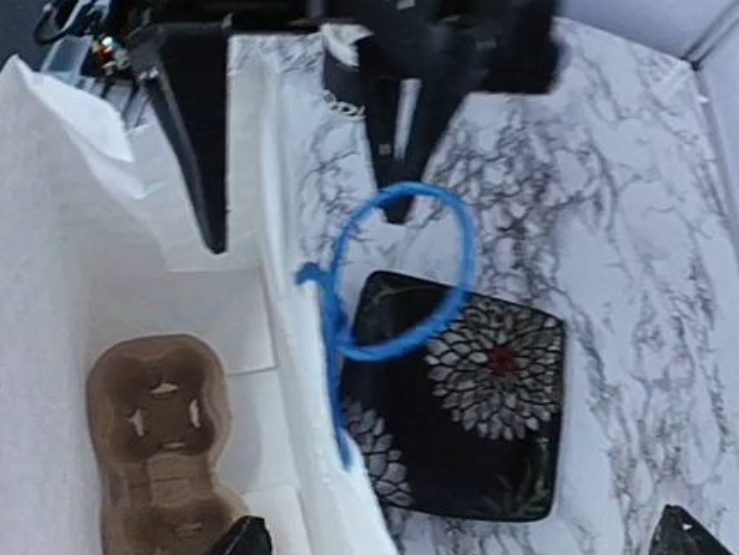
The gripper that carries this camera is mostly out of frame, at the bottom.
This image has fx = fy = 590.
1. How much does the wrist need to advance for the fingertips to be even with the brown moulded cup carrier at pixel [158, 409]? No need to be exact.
25 cm
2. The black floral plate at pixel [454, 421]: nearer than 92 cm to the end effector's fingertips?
Yes
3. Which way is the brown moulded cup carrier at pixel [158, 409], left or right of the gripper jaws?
Left
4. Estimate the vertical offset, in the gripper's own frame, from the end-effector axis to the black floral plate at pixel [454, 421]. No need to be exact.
Down 25 cm
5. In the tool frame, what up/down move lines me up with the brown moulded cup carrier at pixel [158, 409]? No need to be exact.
Down 20 cm
